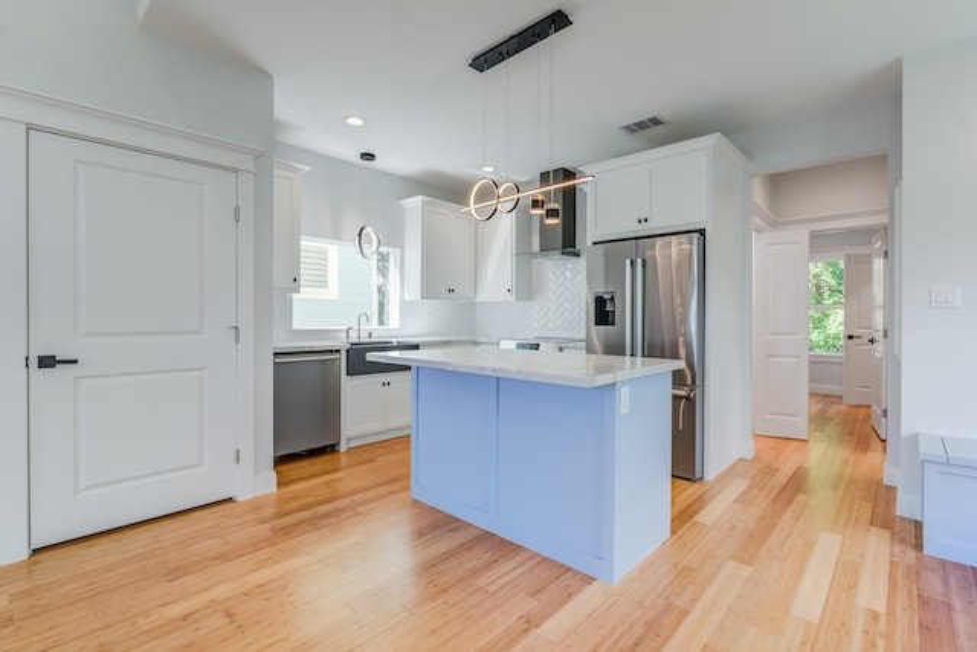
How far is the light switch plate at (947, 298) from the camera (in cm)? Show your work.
Edges: (929, 297), (961, 297)
True size ≈ 17.8 cm
Size in the image = 961 - 929 = 32 px
Focal length ≈ 480 px
Distance = focal length * true size / size in the image = 480 * 17.8 / 32 = 267.0 cm
